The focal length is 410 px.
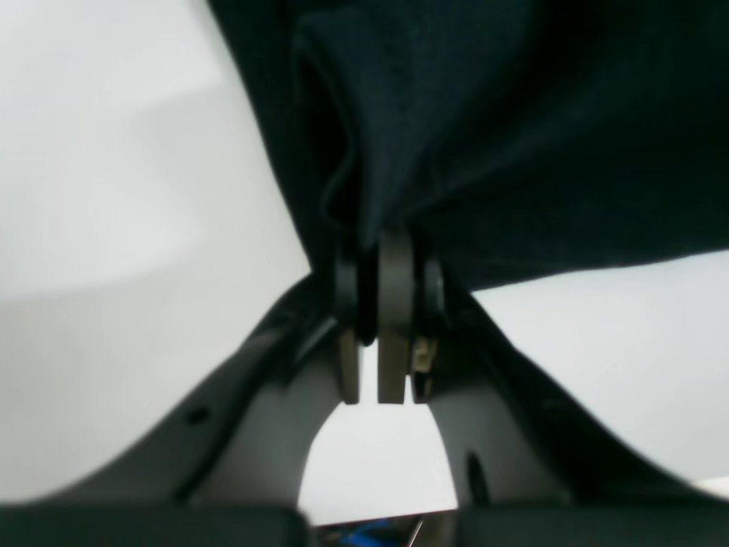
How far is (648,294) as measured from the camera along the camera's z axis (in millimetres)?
123

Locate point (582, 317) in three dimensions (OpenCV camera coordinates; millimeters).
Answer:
(70, 14, 128)

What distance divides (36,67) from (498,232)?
0.496 feet

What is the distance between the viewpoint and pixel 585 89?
0.333 feet

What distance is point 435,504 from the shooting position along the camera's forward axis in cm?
17.0

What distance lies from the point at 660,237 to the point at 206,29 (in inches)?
5.51

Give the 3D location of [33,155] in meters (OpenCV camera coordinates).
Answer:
(-0.112, -0.040, 0.144)

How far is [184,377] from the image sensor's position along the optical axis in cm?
16.8

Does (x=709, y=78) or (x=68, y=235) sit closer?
(x=709, y=78)

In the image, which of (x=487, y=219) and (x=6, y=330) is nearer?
(x=487, y=219)

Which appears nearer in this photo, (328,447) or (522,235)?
(522,235)

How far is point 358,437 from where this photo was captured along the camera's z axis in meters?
0.163

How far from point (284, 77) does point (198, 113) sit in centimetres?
3.3

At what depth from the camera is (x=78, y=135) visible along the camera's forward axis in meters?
0.138

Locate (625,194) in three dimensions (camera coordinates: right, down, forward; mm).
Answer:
(72, -22, 110)

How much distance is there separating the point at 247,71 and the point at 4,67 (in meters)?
0.085

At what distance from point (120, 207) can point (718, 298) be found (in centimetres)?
19.6

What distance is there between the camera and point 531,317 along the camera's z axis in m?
0.130

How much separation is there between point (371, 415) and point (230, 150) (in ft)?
0.349

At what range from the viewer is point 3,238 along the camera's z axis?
6.26 inches

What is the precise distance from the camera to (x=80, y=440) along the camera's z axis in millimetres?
195
